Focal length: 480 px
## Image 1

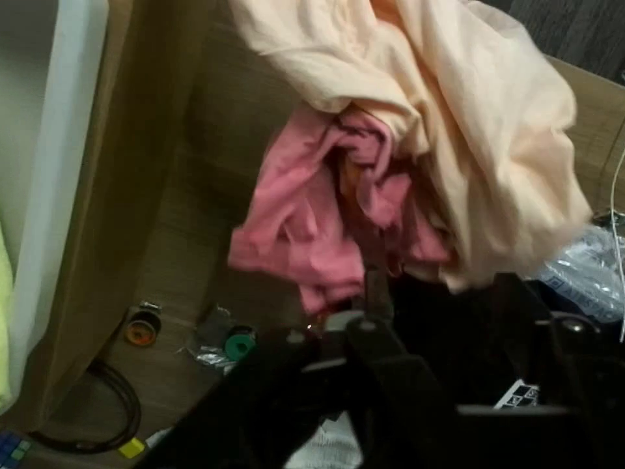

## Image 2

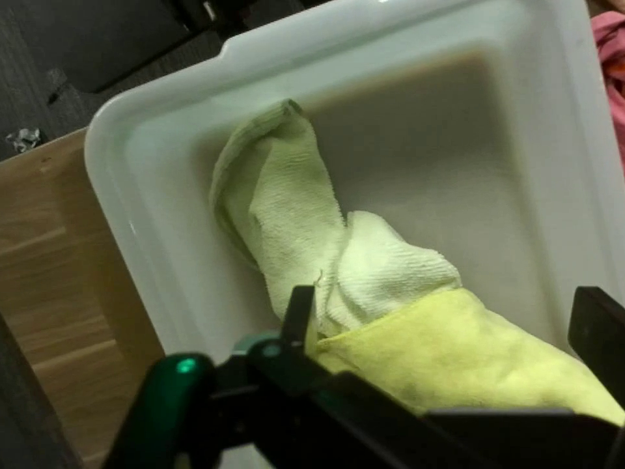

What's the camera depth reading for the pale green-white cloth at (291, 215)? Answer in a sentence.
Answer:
Measured from the camera, the pale green-white cloth at (291, 215) is 32 cm away.
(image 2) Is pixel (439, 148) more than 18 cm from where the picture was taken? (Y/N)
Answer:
Y
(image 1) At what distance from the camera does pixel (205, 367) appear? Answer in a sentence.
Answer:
The distance between the lens and pixel (205, 367) is 81 cm.
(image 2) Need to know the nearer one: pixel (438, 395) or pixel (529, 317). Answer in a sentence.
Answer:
For pixel (438, 395) versus pixel (529, 317), closer to the camera is pixel (438, 395).
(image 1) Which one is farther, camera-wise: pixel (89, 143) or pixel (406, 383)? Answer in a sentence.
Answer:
Looking at pixel (89, 143) and pixel (406, 383), the one further back is pixel (89, 143).
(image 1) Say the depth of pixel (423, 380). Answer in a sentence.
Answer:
The camera is separated from pixel (423, 380) by 9 cm.
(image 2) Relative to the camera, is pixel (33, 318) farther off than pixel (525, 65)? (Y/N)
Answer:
Y
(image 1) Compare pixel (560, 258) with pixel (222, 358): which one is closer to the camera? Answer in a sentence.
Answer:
In the comparison between pixel (560, 258) and pixel (222, 358), the closer to the camera is pixel (560, 258).
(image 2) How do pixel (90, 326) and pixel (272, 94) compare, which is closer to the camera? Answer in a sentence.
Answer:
When pixel (90, 326) and pixel (272, 94) are compared by distance to the camera, the closer is pixel (272, 94).
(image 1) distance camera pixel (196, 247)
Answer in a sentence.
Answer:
The camera sees pixel (196, 247) at a depth of 73 cm.
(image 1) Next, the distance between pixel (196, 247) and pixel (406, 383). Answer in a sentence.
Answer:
Measured point to point, pixel (196, 247) and pixel (406, 383) are 67 cm apart.
